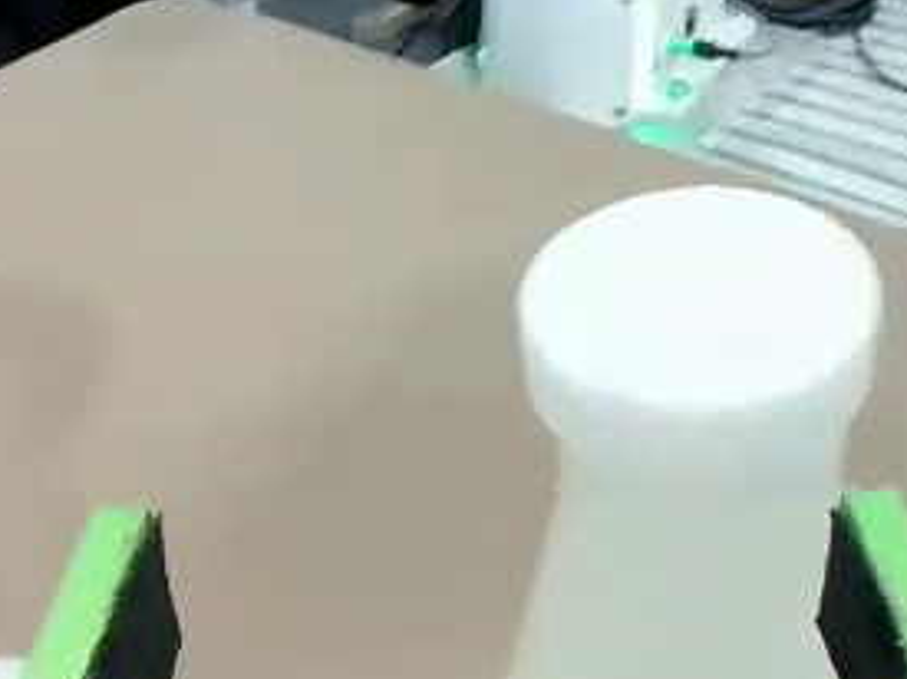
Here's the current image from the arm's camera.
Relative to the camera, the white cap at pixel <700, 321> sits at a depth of 160 mm.
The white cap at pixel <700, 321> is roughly 50 mm across.
